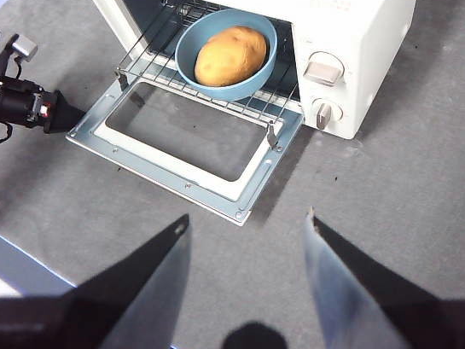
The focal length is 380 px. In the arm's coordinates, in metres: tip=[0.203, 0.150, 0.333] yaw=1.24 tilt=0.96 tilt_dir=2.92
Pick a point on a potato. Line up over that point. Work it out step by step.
Potato: at (230, 56)
Where the gripper would land: (290, 345)
Gap right in the image ≈ -0.045 m
Gap up in the image ≈ 0.266 m
Image right, in the arm's axes = (cos(yaw), sin(yaw)) = (cos(1.24), sin(1.24)) = (0.325, 0.946)
Image up, in the arm's axes = (-sin(yaw), cos(yaw)) = (-0.946, 0.325)
Move = gap right × image right + gap up × image up = -0.045 × (0.325, 0.946) + 0.266 × (-0.946, 0.325) = (-0.266, 0.044) m
Goal = tip + move = (0.203, 0.150) + (-0.266, 0.044) = (-0.063, 0.194) m
Length of the move = √((-0.266)² + 0.044²) = 0.270 m
Already lined up (within 0.02 m)? 0.270 ≥ 0.02, so no
